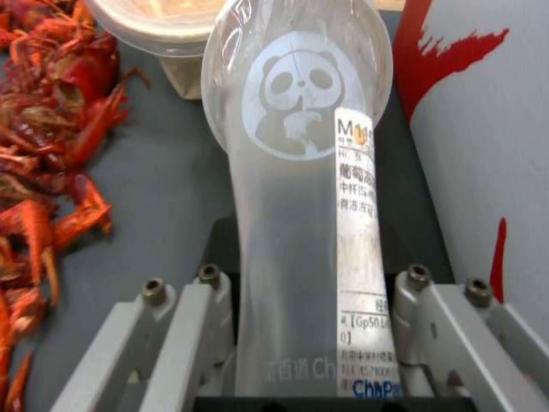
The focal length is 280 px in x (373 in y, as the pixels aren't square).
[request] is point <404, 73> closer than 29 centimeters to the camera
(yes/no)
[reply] Yes
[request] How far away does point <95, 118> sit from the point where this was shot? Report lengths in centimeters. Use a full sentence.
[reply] From the viewpoint of this photo, point <95, 118> is 16.2 centimeters away.
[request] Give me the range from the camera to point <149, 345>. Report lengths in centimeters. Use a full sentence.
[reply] From the viewpoint of this photo, point <149, 345> is 7.8 centimeters away.
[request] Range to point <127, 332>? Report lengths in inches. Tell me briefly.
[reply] The camera is separated from point <127, 332> by 2.8 inches.
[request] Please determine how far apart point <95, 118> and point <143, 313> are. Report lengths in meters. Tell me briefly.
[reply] The distance separating point <95, 118> and point <143, 313> is roughly 0.126 meters.
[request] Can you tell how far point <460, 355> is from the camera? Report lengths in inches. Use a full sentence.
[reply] From the viewpoint of this photo, point <460, 355> is 2.6 inches away.
